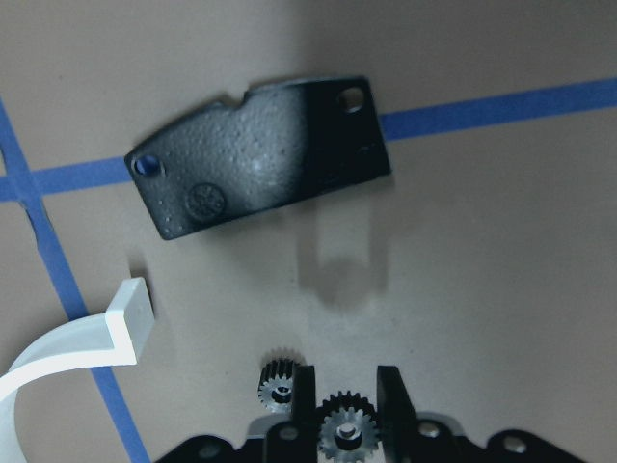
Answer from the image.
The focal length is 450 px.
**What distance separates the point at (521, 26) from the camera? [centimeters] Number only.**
14.6

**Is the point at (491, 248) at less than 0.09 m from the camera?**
no

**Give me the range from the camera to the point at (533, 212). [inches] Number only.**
6.7

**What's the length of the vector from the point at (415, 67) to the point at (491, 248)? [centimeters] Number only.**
7.6

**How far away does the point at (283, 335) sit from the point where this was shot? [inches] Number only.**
7.6

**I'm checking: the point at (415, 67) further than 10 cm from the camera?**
yes

